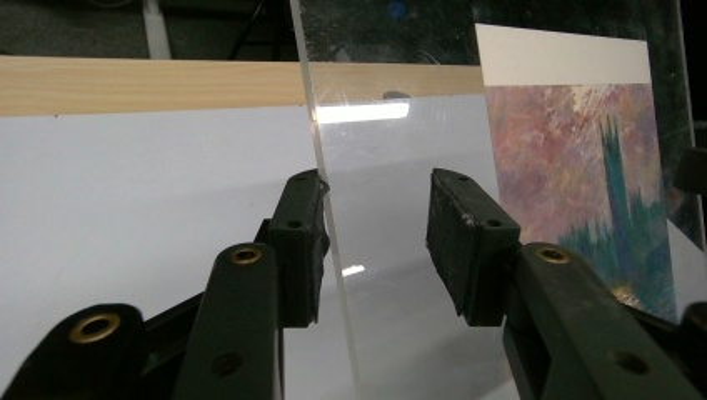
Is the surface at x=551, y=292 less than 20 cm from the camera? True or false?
True.
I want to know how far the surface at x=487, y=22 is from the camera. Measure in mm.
The depth is 142 mm.
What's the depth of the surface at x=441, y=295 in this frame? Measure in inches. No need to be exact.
The surface at x=441, y=295 sits about 5 in away.
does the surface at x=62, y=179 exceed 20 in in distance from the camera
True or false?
False.
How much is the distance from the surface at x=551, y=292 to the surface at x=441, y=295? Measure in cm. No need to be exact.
Straight line: 6 cm.
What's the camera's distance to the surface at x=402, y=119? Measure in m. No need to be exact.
Roughly 0.12 m from the viewpoint.
